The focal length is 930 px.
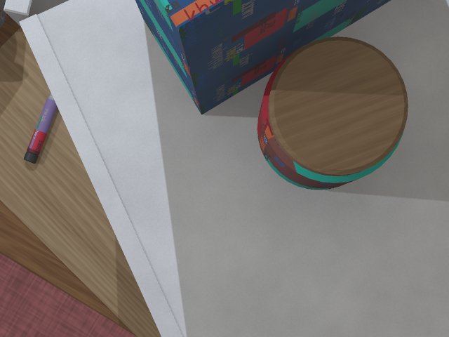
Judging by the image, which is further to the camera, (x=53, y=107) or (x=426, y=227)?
(x=53, y=107)

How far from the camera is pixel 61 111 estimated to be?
19.81 inches

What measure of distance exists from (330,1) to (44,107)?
590 mm

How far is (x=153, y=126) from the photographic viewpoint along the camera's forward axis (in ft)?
1.649

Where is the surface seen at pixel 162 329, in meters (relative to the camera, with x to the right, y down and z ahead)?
(-0.033, 0.086, 0.495)

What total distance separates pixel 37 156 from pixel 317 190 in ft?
1.653

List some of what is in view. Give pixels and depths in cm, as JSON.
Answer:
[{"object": "marker", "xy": [41, 130], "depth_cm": 93.9}]

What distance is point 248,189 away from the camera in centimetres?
50.0

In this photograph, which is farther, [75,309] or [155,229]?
[75,309]

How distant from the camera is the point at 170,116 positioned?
50.3 cm

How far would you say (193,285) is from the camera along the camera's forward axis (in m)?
0.497

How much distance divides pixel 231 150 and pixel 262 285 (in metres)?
0.074

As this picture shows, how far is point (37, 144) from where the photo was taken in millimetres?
939

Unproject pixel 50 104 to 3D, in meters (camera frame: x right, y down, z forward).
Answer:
(-0.176, -0.065, 0.941)

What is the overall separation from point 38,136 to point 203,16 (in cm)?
67.4

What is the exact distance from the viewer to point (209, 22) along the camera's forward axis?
301 millimetres

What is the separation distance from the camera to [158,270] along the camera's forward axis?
498 millimetres

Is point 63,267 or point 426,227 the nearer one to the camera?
point 426,227
